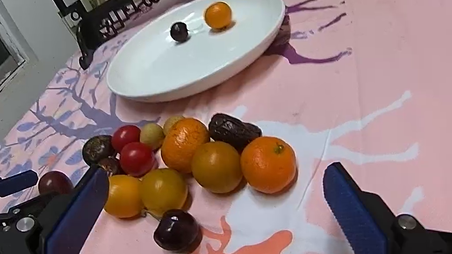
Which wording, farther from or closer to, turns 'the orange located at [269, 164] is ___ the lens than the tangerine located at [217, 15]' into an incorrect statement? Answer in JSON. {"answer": "farther from"}
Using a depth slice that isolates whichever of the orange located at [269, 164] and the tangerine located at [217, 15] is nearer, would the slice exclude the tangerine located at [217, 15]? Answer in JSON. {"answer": "yes"}
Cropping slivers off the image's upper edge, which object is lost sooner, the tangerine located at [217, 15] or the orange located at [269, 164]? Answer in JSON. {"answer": "the tangerine"}
